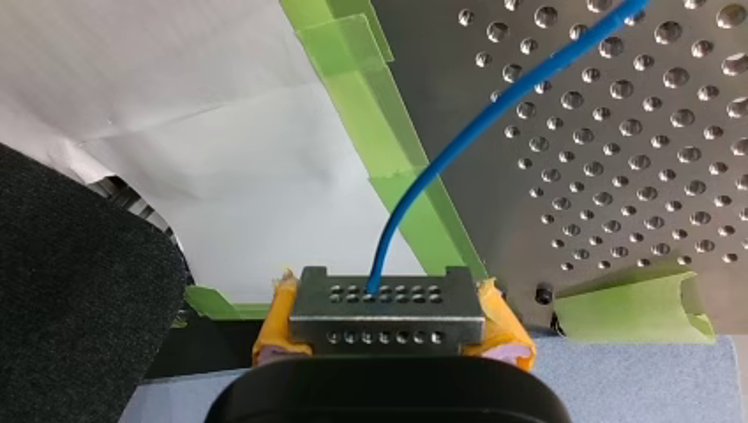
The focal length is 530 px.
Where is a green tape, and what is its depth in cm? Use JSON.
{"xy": [632, 312], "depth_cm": 30.7}
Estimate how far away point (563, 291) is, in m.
0.332
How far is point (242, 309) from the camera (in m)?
0.523
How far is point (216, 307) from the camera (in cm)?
54.0
